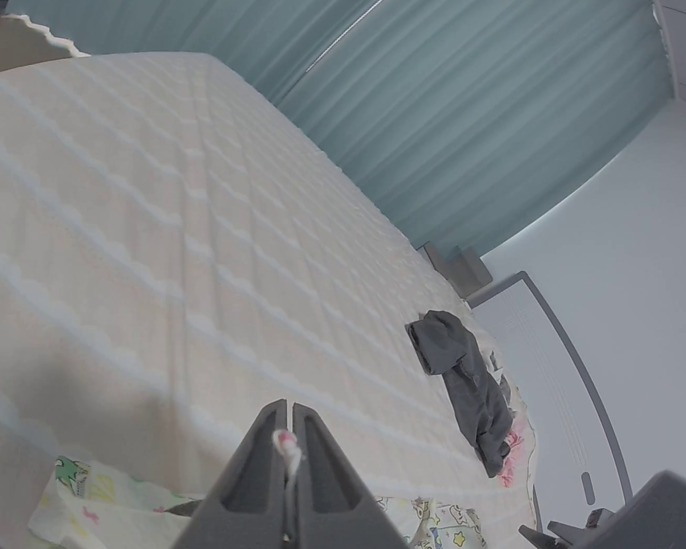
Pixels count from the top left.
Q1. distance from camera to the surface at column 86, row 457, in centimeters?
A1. Approx. 10cm.

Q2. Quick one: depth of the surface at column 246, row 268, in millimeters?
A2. Approx. 317mm.

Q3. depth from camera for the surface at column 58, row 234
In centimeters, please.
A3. Approx. 14cm.

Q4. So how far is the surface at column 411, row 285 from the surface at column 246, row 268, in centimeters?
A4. Approx. 69cm.

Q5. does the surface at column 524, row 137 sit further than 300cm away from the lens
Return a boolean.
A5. False

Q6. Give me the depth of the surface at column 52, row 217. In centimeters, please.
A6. Approx. 14cm.

